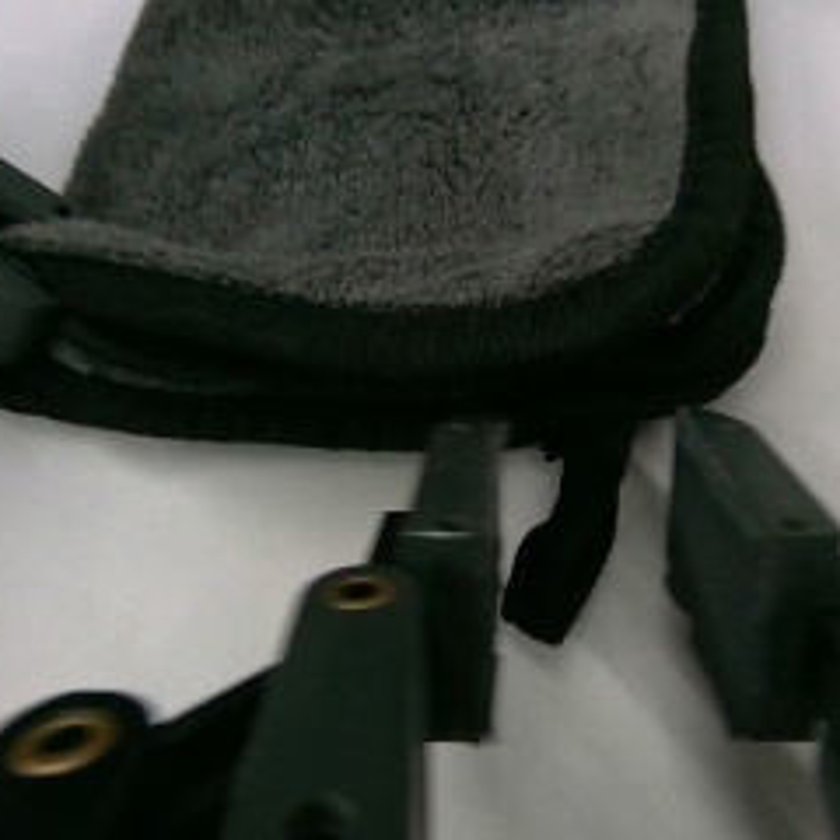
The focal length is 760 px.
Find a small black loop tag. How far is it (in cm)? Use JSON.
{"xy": [565, 558], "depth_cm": 10.3}
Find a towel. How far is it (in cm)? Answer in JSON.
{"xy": [393, 159], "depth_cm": 14.0}
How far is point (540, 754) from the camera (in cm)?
10.5
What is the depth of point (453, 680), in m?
0.07
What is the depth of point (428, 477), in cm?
8.5
